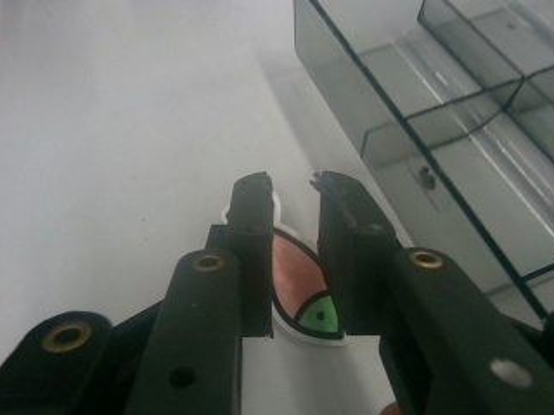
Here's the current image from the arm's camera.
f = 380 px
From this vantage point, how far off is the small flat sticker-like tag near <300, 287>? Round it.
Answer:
Around 5 inches
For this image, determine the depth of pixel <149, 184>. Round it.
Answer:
Around 6 inches
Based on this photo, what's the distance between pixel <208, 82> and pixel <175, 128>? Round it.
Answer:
Around 1 inch
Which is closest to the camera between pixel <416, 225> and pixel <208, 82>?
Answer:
Pixel <416, 225>
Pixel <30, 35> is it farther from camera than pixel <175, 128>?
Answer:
Yes
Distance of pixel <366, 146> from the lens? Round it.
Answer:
Around 5 inches
